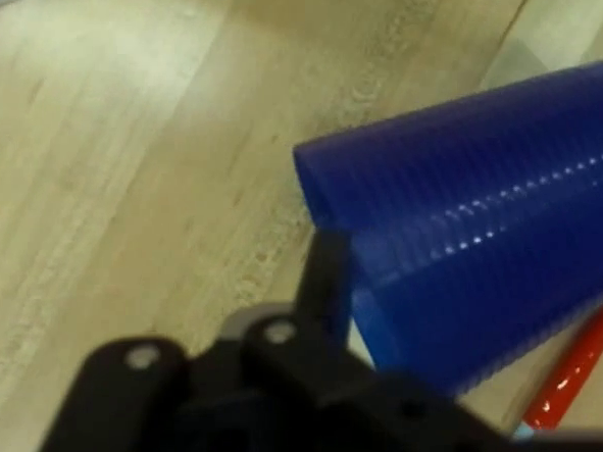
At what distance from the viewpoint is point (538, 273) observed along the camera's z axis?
0.555ft

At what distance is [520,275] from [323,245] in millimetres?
51

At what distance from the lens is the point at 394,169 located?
0.168 meters

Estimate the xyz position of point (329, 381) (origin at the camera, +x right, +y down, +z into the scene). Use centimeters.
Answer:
(0.4, 2.1, 10.3)

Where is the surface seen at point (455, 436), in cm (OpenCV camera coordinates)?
(1.8, 2.4, 8.5)

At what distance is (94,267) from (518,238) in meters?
0.141

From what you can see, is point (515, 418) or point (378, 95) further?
point (515, 418)

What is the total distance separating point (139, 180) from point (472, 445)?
0.586 ft

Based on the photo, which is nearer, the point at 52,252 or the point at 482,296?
the point at 482,296

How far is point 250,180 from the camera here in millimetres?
245

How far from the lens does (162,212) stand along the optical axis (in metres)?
0.247

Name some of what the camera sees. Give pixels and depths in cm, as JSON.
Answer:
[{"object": "cup", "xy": [502, 207], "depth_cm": 16.7}]

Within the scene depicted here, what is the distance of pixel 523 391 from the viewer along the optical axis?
0.269 metres

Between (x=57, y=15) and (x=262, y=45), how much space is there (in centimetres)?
5.9

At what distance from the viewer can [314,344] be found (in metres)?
0.113

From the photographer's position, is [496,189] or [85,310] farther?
[85,310]

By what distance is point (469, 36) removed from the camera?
0.236 m

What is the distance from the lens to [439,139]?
0.175 metres
